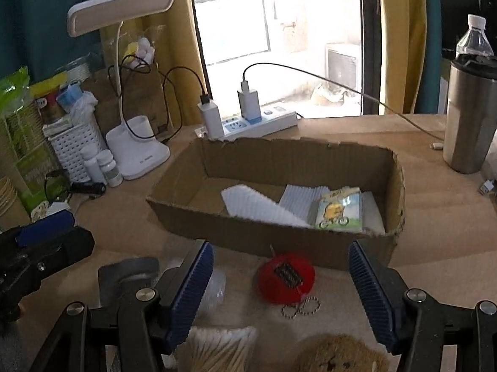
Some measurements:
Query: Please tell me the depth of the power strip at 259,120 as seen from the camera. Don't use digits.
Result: forty-seven centimetres
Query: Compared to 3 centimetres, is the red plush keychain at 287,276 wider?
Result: yes
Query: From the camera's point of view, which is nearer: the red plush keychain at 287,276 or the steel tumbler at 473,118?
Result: the red plush keychain
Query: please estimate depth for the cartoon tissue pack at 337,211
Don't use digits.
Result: twenty-six centimetres
